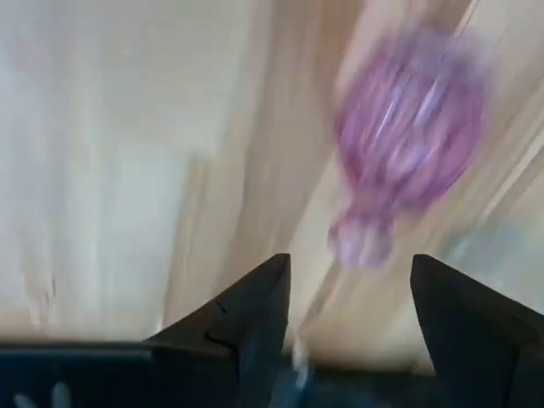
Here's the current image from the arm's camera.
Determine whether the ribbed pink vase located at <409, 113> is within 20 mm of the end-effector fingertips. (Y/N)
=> N.
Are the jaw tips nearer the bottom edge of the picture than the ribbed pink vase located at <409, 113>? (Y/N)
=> Y.
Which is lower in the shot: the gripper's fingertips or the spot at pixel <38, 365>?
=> The spot at pixel <38, 365>.
